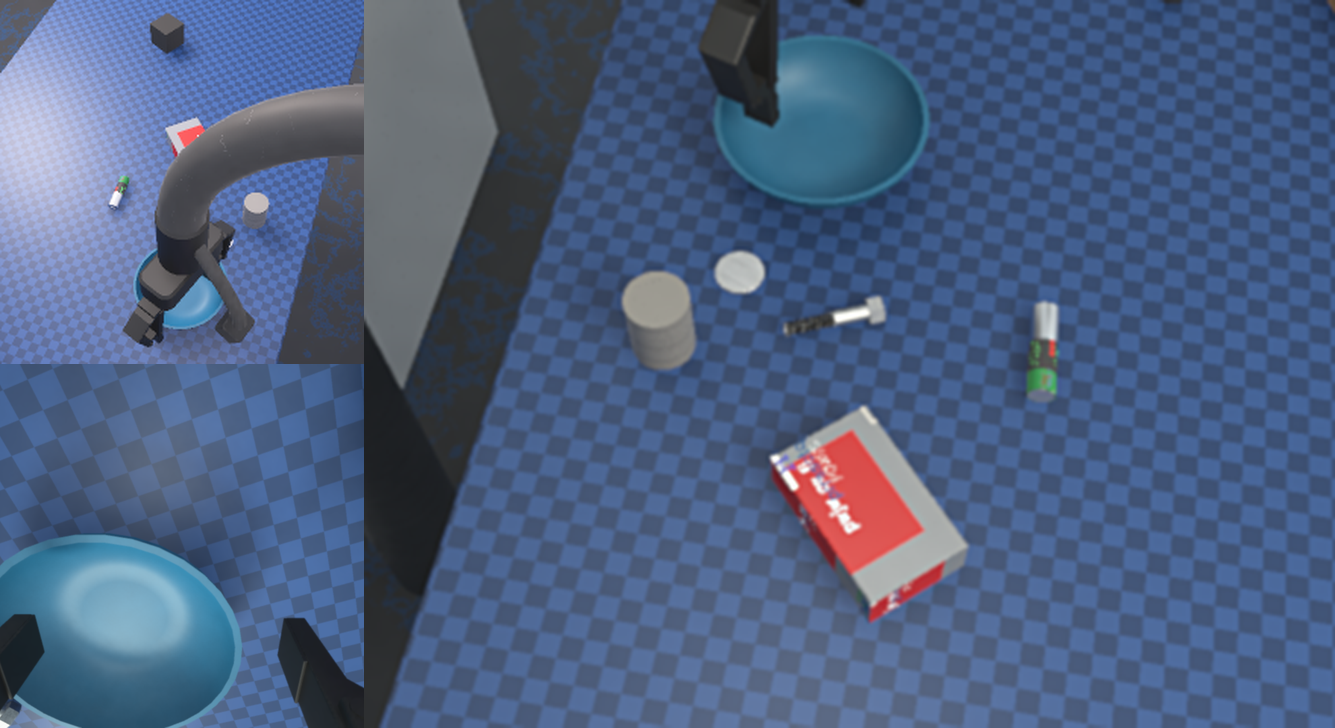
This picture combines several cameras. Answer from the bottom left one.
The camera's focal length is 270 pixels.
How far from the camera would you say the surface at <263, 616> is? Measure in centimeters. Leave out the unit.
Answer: 14.4
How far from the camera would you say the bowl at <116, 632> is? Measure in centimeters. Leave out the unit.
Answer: 14.7
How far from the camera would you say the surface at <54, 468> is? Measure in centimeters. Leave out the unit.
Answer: 11.7
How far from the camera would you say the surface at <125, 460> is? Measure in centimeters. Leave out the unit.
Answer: 11.4
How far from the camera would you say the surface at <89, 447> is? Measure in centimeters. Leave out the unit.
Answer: 11.2
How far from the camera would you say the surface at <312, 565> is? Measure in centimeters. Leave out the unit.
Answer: 13.0
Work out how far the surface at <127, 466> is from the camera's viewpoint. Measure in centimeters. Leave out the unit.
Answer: 11.5
